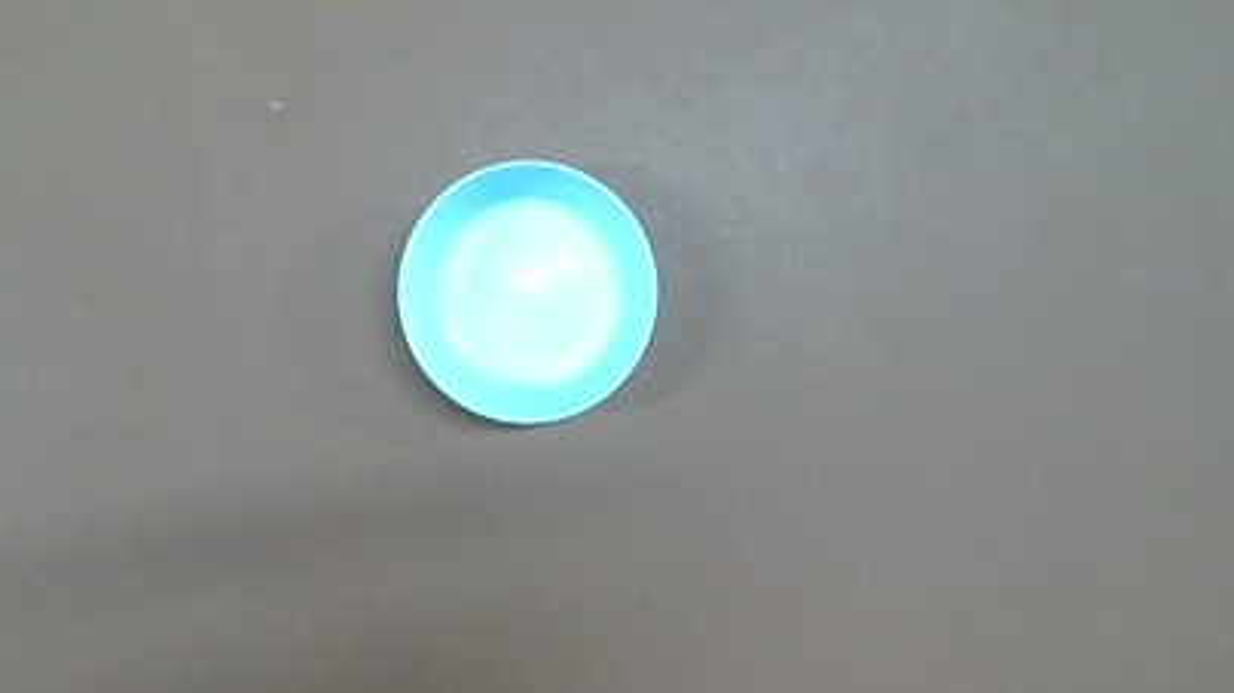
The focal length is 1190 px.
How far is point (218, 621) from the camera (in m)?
0.624
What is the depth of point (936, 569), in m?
0.609
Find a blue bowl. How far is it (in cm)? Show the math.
Position in the image: (526, 291)
Edge pixels: (526, 163), (526, 422)
Size in pixels = 422 - 163 = 259 px
Actual size ≈ 12.2 cm
Depth = focal length · actual size / size in pixels = 1190 · 12.2 / 259 = 56.1 cm
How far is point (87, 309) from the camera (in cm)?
59.8
